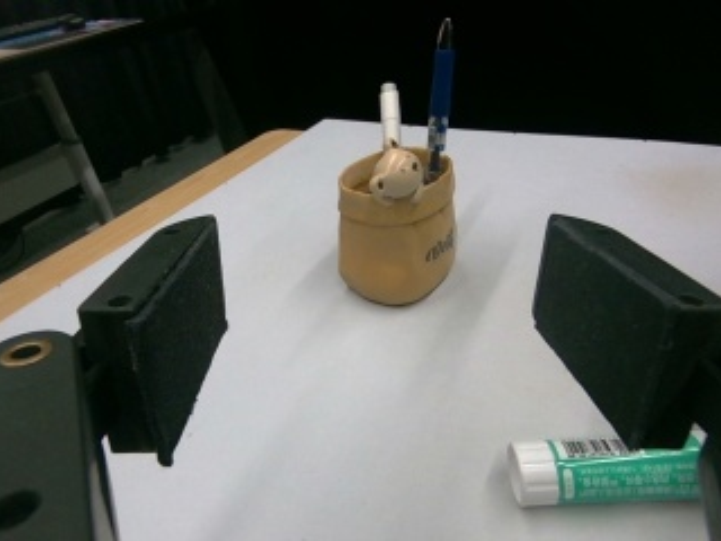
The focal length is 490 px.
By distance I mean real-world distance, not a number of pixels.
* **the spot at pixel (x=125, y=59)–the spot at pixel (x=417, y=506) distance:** 8 ft.
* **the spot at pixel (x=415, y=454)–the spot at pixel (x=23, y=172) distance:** 6 ft.
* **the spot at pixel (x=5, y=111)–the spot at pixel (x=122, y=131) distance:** 2 ft.
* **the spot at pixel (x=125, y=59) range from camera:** 7 ft.
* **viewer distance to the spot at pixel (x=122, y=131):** 8 ft.
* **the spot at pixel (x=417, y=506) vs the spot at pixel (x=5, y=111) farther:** The spot at pixel (x=5, y=111).
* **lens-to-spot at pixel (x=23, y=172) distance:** 5 ft.
